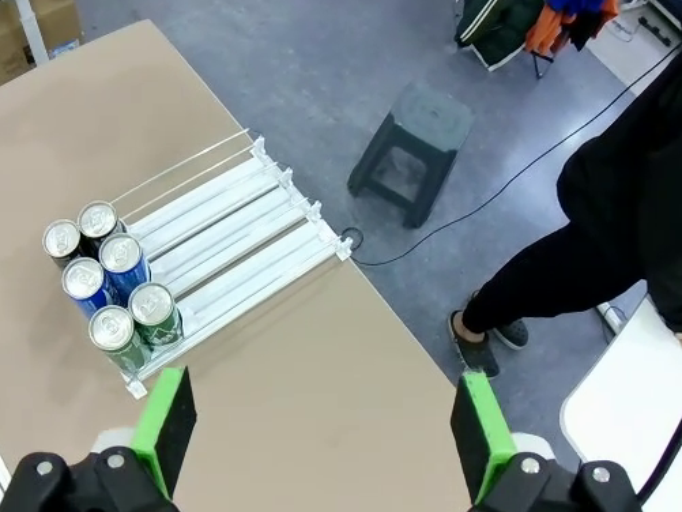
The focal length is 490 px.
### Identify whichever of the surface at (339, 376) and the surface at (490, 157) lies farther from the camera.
the surface at (490, 157)

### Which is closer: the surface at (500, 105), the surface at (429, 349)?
the surface at (429, 349)

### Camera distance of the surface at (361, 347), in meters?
0.69 m

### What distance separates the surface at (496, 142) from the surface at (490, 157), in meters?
0.11 m

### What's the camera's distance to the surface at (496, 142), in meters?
2.16 m

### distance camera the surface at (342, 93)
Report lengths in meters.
2.09 m

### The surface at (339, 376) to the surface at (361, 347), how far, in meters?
0.05 m

